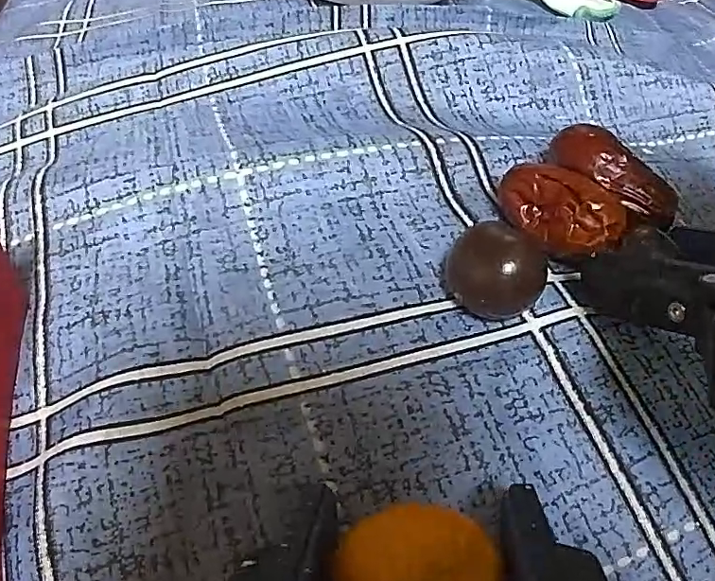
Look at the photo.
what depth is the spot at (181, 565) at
roughly 11.2 centimetres
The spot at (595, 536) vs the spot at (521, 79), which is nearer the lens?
the spot at (595, 536)
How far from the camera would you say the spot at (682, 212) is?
roughly 20.6 centimetres
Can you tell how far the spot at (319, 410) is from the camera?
roughly 14.1 centimetres
